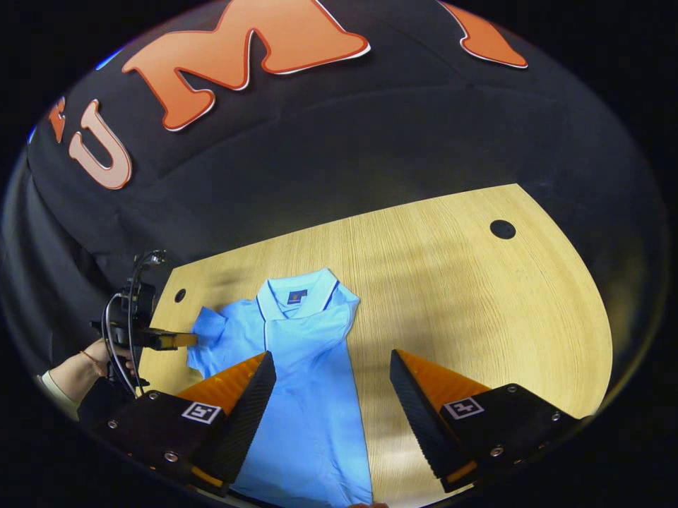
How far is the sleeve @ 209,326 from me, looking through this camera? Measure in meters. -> 0.408
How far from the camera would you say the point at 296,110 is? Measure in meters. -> 0.276
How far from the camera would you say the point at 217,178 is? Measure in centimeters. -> 38.1
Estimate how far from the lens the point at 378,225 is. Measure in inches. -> 18.8
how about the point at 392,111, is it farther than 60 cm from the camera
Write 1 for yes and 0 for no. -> 0
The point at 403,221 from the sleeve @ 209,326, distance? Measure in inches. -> 19.4
